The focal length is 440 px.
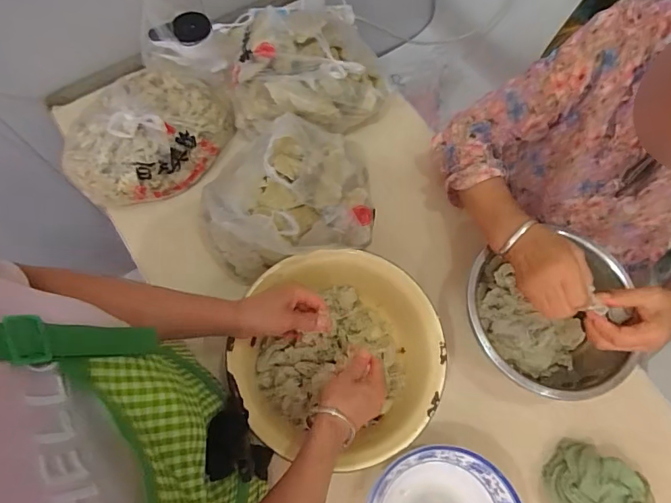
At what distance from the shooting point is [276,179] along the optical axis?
651 millimetres

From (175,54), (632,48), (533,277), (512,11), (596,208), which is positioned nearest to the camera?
(533,277)

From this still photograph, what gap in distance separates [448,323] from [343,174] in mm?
289

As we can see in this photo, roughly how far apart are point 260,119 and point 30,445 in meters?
0.574

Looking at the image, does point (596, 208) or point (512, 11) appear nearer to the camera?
point (596, 208)

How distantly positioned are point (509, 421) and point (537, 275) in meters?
0.242

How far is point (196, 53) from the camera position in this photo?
70.8 cm

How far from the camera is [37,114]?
813mm

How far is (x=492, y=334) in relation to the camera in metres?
0.656

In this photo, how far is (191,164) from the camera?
69.9 centimetres

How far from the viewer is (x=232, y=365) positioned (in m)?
0.559

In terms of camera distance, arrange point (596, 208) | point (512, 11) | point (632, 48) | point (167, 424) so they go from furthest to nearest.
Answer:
point (512, 11)
point (596, 208)
point (632, 48)
point (167, 424)

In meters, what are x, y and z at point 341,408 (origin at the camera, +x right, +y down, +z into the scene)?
(0.006, 0.168, 0.470)

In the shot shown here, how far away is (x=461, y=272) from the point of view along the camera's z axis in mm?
722

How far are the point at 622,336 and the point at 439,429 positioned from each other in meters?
0.263

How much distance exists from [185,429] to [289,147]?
0.451 meters

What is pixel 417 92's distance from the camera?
45.66 inches

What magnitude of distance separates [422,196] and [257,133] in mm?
297

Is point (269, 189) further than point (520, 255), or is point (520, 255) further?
point (269, 189)

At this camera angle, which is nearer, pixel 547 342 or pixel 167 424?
pixel 167 424

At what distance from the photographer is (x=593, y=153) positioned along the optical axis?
0.742 m

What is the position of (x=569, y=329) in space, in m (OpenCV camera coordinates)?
(0.349, 0.116, 0.655)

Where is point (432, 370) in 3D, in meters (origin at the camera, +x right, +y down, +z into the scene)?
(0.124, 0.153, 0.564)
